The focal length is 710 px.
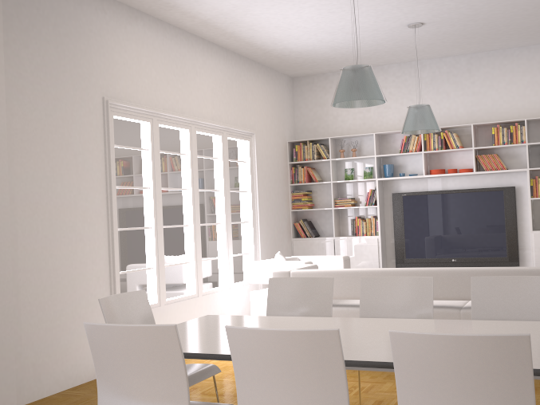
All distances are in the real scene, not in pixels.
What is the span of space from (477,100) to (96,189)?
5.87m

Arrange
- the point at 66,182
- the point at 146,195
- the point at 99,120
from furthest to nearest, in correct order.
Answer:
1. the point at 146,195
2. the point at 99,120
3. the point at 66,182

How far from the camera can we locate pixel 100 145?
252 inches

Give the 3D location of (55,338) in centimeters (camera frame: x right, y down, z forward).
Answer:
(-175, 111, 571)

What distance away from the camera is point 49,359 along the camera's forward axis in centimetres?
564

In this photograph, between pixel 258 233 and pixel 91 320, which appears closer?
pixel 91 320

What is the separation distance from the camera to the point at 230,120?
29.2 feet

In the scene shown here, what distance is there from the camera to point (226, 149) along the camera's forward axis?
8747mm

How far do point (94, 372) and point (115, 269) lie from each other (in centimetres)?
94

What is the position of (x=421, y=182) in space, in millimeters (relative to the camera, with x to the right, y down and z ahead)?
(2152, -278, 10137)

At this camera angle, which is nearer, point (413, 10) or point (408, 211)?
point (413, 10)

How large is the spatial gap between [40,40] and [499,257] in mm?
6663

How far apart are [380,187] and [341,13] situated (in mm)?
3266

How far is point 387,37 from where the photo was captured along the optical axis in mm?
8746

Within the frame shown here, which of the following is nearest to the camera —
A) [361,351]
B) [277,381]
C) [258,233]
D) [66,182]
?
[277,381]

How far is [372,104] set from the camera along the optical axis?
19.8 feet

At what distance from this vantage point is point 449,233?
32.5 ft

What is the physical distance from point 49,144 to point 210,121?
2.86 metres

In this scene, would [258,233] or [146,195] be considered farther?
[258,233]

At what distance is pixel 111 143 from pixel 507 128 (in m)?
5.56

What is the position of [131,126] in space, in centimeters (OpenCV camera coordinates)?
(-137, -75, 695)

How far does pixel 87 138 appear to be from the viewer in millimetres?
6224

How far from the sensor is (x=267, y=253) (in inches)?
384
